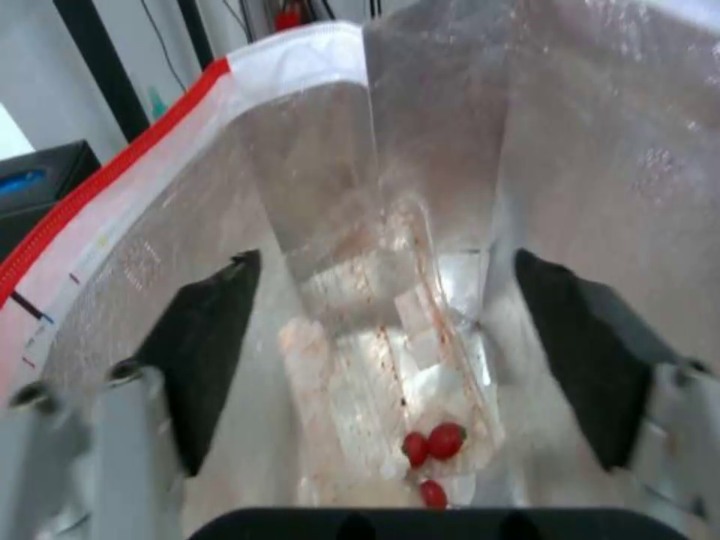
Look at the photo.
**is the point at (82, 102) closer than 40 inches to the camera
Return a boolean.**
True

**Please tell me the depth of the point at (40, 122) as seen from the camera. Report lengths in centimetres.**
62.5 centimetres.

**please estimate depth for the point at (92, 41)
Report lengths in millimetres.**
649 millimetres.

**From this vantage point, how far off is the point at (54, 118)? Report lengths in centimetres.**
65.3 centimetres.

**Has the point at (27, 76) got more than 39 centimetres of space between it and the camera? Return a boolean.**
True

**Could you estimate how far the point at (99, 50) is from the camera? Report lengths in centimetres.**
65.9 centimetres.

